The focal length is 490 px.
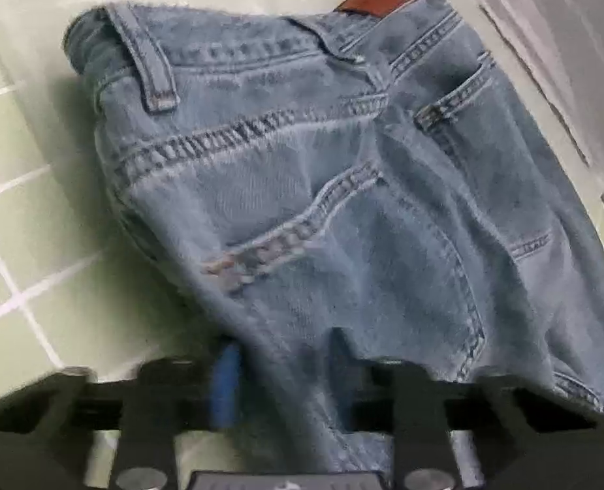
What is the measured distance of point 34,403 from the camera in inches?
3.17

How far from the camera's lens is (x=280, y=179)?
0.18m

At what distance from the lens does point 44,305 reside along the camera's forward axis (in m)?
0.15

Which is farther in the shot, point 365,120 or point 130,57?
point 365,120

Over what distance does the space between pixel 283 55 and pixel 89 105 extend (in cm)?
9.0

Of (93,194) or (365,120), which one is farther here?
(365,120)

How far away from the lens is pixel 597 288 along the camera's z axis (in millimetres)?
403

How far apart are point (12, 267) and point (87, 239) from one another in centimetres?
3.1

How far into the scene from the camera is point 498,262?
0.879 ft

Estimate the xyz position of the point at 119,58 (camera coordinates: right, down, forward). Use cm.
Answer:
(-6.2, -6.3, 14.9)

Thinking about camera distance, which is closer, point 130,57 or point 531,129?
point 130,57

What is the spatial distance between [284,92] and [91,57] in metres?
0.08

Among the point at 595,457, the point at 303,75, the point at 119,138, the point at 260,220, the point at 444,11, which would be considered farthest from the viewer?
the point at 444,11

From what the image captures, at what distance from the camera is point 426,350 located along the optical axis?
224mm

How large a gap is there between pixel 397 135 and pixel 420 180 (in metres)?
0.03

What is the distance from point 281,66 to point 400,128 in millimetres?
89

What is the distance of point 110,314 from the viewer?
6.39 inches

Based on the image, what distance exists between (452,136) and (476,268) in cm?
8.5

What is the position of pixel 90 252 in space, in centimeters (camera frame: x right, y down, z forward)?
(-7.7, 0.4, 16.4)

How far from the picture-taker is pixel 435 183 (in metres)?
0.26

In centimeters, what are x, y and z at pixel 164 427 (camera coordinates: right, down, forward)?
(-2.2, 3.0, 7.4)

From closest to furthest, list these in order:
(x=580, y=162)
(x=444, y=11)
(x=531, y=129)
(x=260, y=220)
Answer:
(x=260, y=220), (x=444, y=11), (x=531, y=129), (x=580, y=162)

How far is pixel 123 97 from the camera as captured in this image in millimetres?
146
